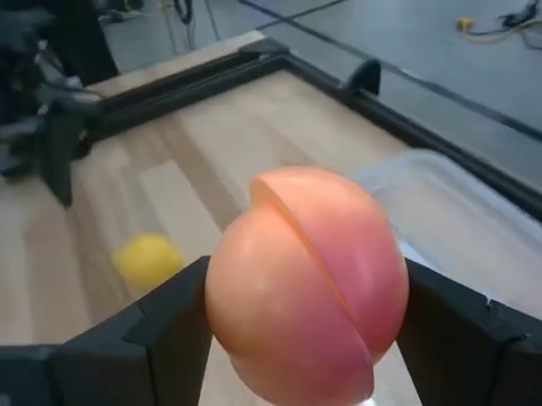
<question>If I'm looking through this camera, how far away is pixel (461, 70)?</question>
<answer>229.6 cm, roughly.</answer>
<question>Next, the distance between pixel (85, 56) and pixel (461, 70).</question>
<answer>~224.7 cm</answer>
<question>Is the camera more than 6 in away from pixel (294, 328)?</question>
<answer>nope</answer>
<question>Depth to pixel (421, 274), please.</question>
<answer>That's 8.8 cm.</answer>
